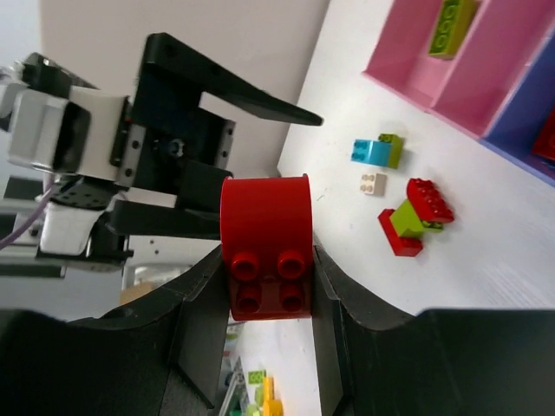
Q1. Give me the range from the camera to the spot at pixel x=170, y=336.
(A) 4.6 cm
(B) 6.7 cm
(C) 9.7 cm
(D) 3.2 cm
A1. B

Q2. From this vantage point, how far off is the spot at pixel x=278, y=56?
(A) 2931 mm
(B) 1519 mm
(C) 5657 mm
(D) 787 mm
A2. D

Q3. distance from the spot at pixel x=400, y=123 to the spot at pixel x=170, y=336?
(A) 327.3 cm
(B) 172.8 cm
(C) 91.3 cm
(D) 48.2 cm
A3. D

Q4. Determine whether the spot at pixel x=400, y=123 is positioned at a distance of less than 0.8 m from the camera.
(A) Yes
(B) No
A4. A

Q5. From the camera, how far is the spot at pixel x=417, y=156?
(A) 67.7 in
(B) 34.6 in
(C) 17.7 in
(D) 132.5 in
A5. C

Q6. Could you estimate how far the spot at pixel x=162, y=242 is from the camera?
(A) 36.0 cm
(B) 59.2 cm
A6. B

